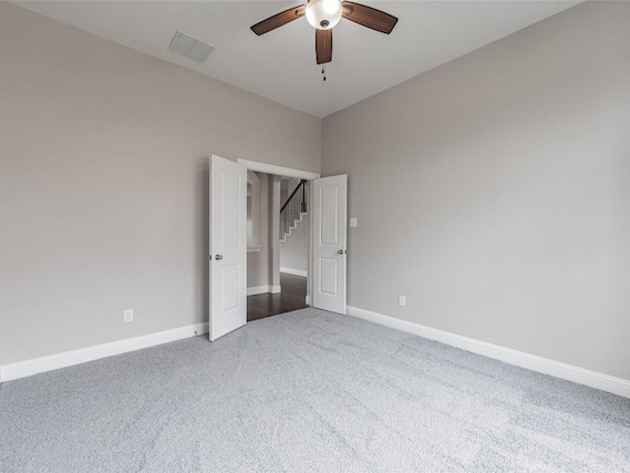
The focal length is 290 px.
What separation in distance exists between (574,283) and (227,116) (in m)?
3.89

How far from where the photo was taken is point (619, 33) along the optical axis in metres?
2.12

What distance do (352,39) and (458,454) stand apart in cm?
330

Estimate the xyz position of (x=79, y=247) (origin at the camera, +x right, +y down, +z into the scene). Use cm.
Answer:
(-212, 10, 262)

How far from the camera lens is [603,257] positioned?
2184 millimetres

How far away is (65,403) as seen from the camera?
2.02 meters

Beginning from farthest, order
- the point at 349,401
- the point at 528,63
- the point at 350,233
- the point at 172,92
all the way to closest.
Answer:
the point at 350,233
the point at 172,92
the point at 528,63
the point at 349,401

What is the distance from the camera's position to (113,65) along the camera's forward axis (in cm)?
280

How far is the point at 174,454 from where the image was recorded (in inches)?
61.3

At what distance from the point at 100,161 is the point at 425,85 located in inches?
137

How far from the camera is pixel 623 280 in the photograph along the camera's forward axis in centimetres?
211

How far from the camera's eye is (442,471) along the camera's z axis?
4.76ft

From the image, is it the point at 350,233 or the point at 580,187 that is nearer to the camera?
the point at 580,187

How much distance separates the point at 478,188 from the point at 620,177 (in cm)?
98

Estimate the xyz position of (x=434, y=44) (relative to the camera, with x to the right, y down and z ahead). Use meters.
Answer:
(1.17, -1.87, 2.81)

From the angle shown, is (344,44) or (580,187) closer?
(580,187)

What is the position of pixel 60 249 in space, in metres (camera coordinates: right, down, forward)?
(-2.21, 0.11, 2.54)

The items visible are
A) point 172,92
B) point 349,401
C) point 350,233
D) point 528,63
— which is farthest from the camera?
point 350,233

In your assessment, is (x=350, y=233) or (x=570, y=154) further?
(x=350, y=233)

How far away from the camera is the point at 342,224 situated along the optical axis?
4164mm

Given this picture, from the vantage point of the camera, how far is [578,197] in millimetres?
2292

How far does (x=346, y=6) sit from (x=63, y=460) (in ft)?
10.2

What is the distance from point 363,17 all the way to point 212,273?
105 inches
